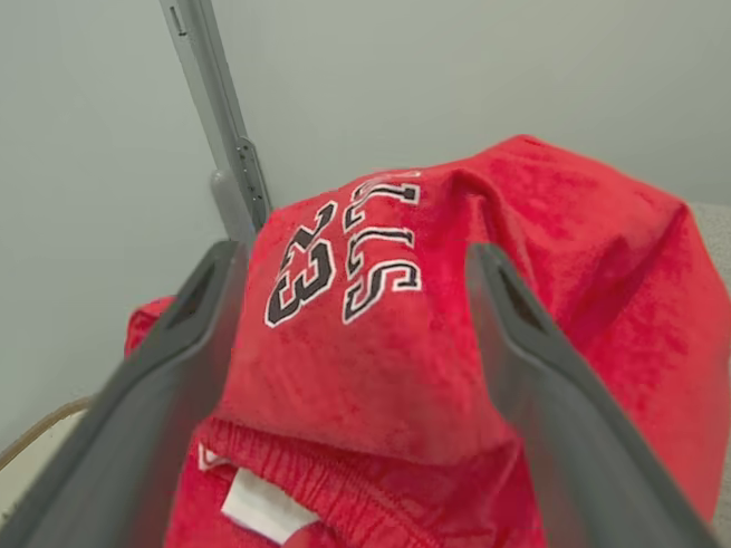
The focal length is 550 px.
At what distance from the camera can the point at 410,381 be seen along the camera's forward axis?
0.432 ft

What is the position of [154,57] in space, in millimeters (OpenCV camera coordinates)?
(-250, -257, 614)

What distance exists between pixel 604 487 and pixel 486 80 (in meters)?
0.605

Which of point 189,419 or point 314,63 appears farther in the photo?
point 314,63

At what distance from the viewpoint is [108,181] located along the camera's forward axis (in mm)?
594

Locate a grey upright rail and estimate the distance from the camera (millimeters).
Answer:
(189, 16), 653 millimeters

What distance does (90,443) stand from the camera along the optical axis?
6.4 centimetres

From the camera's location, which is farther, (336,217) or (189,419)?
(336,217)

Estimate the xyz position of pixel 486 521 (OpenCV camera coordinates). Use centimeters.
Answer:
(3.2, 6.5, 14.9)

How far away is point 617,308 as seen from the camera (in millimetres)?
174

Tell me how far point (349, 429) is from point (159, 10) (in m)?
0.628

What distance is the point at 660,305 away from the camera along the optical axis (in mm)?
171

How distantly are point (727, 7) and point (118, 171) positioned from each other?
2.072 ft

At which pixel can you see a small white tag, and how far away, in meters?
(261, 507), 0.185 meters

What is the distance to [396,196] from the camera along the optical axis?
0.146 meters

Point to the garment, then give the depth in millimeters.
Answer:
(583, 285), 163 millimeters

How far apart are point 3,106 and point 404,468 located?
0.521 meters

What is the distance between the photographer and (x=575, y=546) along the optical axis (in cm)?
6.7

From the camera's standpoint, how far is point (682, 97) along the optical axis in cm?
53.7

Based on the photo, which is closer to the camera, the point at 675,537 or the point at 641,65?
the point at 675,537
